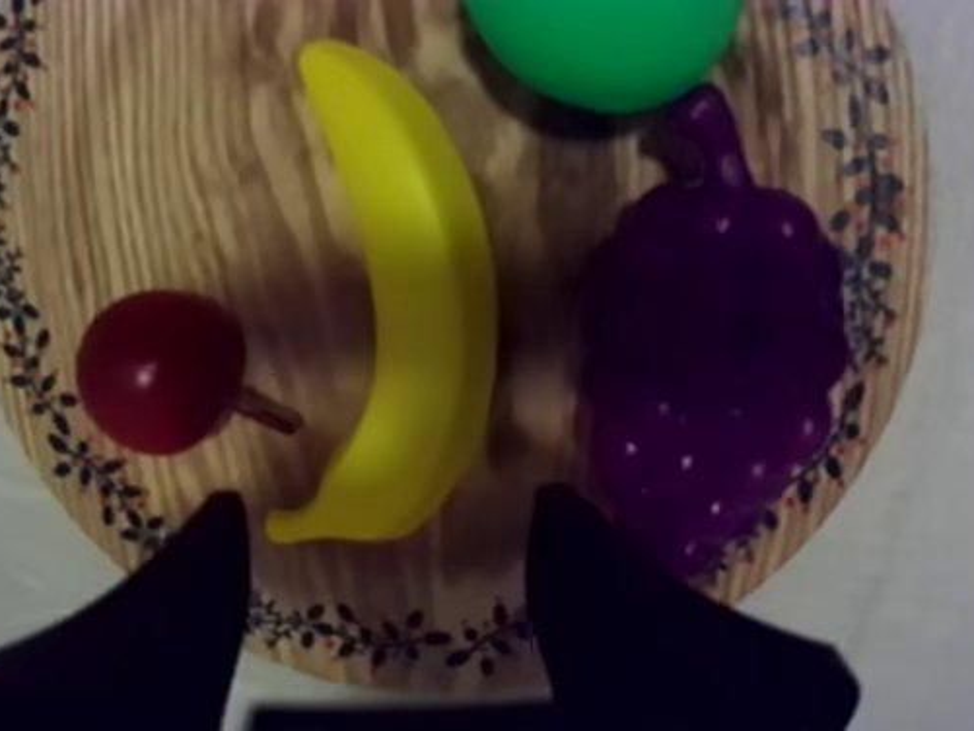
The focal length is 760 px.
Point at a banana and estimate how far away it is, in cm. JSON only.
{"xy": [411, 450], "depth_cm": 20.9}
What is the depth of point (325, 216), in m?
0.234
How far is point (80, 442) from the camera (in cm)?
26.4
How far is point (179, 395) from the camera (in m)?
0.214
